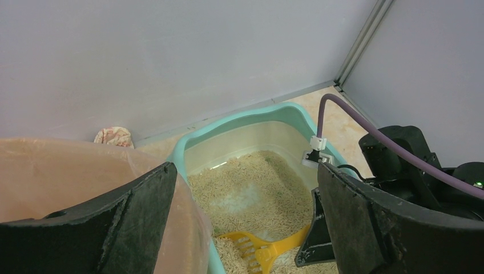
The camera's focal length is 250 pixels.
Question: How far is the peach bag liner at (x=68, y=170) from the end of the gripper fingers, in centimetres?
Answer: 19.5

